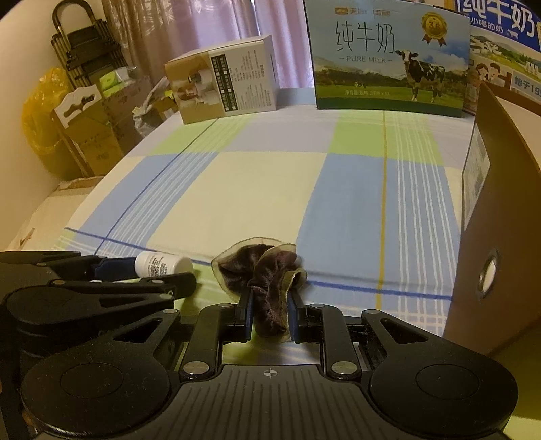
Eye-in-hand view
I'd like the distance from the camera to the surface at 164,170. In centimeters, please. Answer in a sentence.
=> The range from the camera to the surface at 164,170 is 33.0 cm.
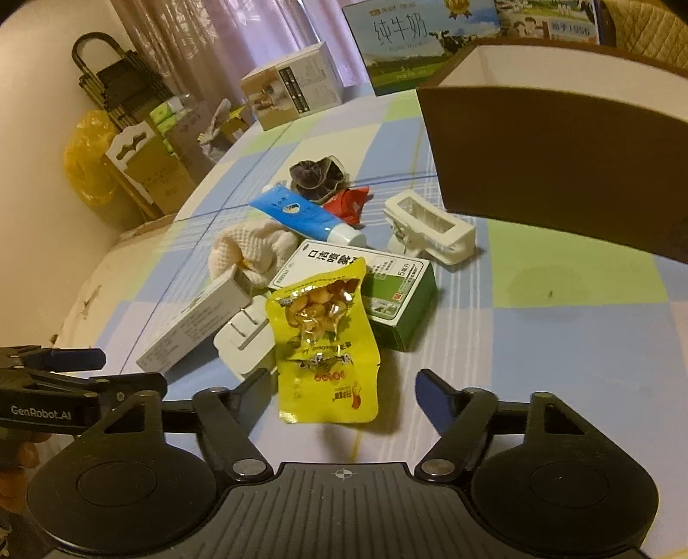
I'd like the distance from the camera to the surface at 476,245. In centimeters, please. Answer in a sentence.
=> The range from the camera to the surface at 476,245 is 24.4 cm.
